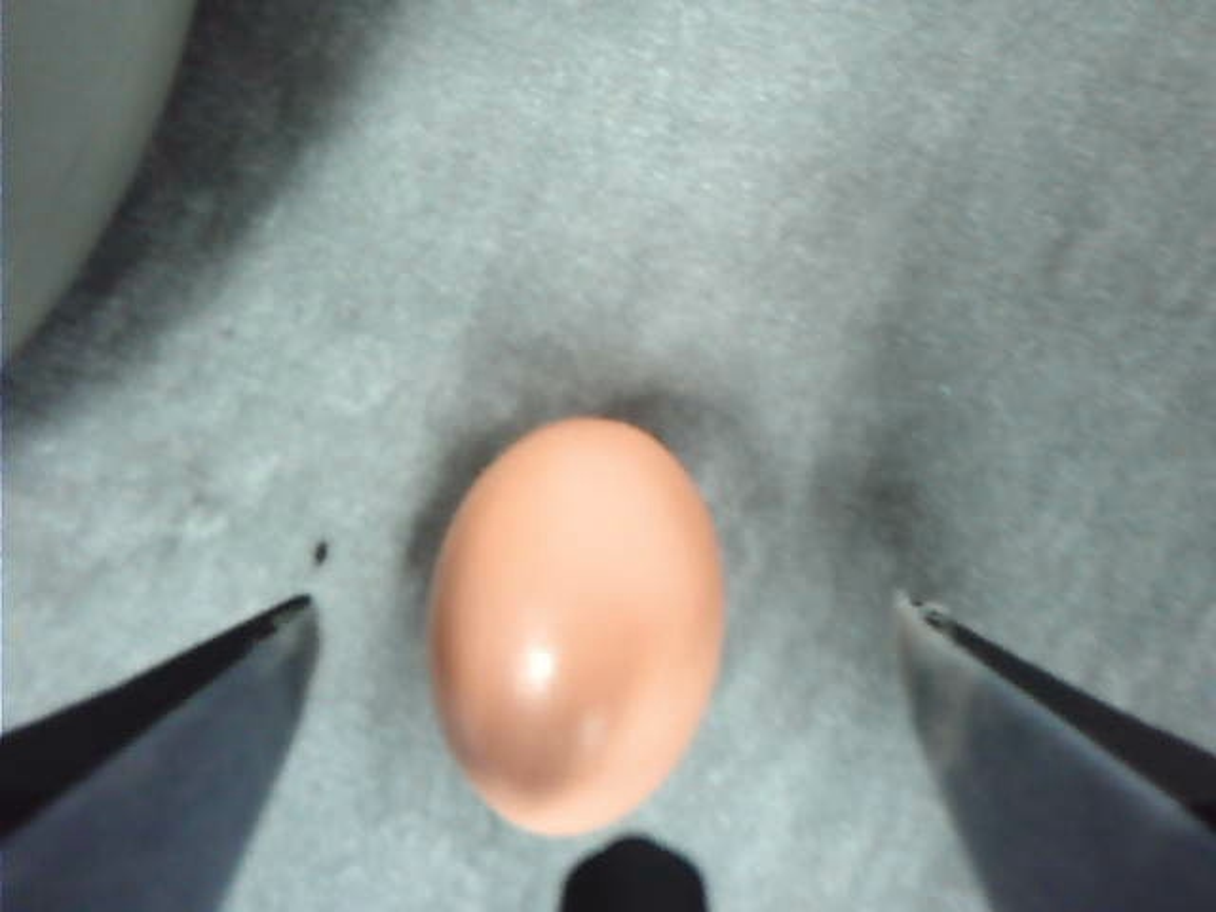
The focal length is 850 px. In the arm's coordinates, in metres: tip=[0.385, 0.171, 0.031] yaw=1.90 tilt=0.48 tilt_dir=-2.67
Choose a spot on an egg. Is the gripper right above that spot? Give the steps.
Egg: pixel (576, 624)
Where the gripper would land: (622, 618)
Offset right in the image ≈ -0.005 m
Offset up in the image ≈ 0.002 m
Image right, in the arm's axes = (cos(yaw), sin(yaw)) = (cos(1.90), sin(1.90)) = (-0.323, 0.946)
Image up, in the arm's axes = (-sin(yaw), cos(yaw)) = (-0.946, -0.323)
Move = offset right × image right + offset up × image up = -0.005 × (-0.323, 0.946) + 0.002 × (-0.946, -0.323) = (0.000, -0.005) m
New position = tip + move = (0.385, 0.171) + (0.000, -0.005) = (0.385, 0.166) m
Distance to move = √(0.000² + (-0.005)²) = 0.005 m
Lined up (within 0.02 m)? 0.005 < 0.02, so yes
